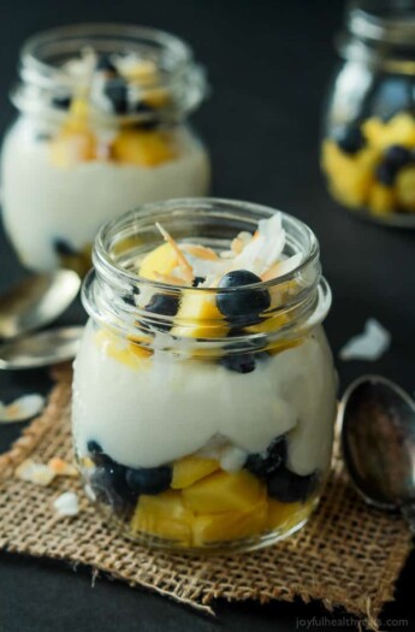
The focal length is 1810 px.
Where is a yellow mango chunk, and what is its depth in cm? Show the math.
Pixel: (224, 492)
Edges: (184, 498), (264, 488)
Apparent size = sqrt((264 - 184)^2 + (498 - 488)^2) = 81 px
Real size ≈ 2.2 cm
Distance from the camera = focal length * real size / apparent size = 1810 * 2.2 / 81 = 49.2 cm
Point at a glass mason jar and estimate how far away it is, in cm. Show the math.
Pixel: (202, 389)
Edges: (188, 199), (217, 548)
Apparent size = sqrt((217 - 188)^2 + (548 - 199)^2) = 350 px
Real size ≈ 9.8 cm
Distance from the camera = focal length * real size / apparent size = 1810 * 9.8 / 350 = 50.7 cm
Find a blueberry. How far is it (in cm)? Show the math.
Pixel: (242, 297)
Edges: (227, 272), (255, 320)
Apparent size = sqrt((255 - 227)^2 + (320 - 272)^2) = 56 px
Real size ≈ 1.5 cm
Distance from the camera = focal length * real size / apparent size = 1810 * 1.5 / 56 = 48.5 cm
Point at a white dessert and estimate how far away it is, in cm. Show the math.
Pixel: (205, 405)
Edges: (75, 405), (332, 405)
Apparent size = 332 - 75 = 257 px
Real size ≈ 7.2 cm
Distance from the camera = focal length * real size / apparent size = 1810 * 7.2 / 257 = 50.7 cm
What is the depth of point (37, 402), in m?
0.607
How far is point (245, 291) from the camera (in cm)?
49.2
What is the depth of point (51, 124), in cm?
67.7
